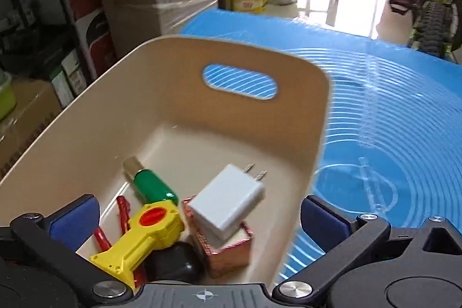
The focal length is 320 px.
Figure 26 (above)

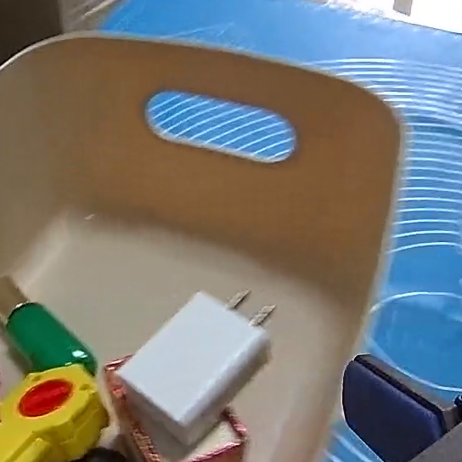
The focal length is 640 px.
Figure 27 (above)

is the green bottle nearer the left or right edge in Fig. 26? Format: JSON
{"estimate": "left"}
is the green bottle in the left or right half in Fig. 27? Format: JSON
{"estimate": "left"}
